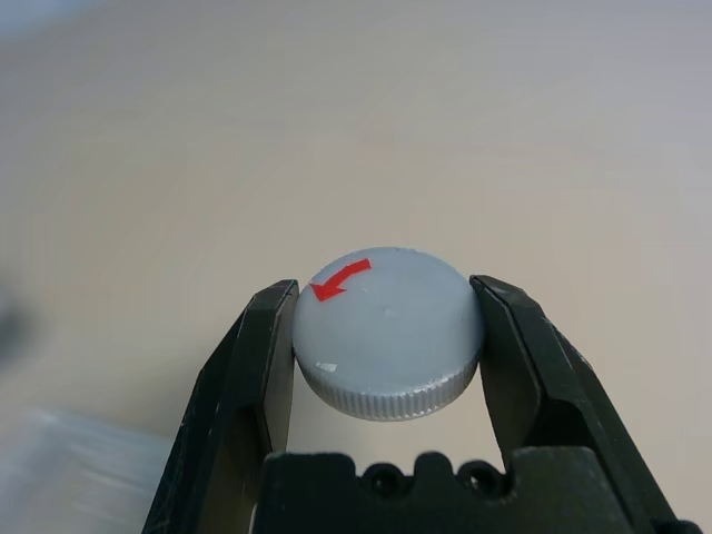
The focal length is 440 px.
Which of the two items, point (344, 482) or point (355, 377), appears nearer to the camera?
point (344, 482)

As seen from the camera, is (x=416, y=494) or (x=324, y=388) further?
(x=324, y=388)

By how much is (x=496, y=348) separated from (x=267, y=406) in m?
0.054

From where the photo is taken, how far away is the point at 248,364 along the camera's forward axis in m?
0.087

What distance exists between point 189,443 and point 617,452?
0.069m

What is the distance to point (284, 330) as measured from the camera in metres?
0.105

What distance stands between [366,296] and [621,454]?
0.064 metres

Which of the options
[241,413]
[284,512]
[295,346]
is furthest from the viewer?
[295,346]

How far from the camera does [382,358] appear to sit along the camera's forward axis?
0.342 ft

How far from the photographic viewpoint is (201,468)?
68mm

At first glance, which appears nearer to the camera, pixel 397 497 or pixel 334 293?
pixel 397 497

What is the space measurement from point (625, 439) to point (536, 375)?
0.69 inches

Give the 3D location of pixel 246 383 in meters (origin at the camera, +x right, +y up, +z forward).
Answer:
(-0.020, -0.022, 0.083)

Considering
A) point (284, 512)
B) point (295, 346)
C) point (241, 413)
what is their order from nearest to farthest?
point (284, 512) → point (241, 413) → point (295, 346)

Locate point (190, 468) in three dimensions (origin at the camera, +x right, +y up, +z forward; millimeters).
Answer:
(-25, -32, 68)

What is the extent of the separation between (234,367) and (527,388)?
0.058 metres

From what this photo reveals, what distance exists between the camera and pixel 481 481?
63 millimetres

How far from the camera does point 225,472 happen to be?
0.236 ft

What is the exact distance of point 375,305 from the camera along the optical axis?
113 millimetres

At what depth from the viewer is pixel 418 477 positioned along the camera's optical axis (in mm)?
61

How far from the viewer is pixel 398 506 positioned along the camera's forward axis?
0.056 m

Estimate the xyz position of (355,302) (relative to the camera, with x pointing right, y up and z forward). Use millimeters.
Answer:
(2, -9, 114)

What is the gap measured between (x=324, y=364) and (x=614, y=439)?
0.060 metres
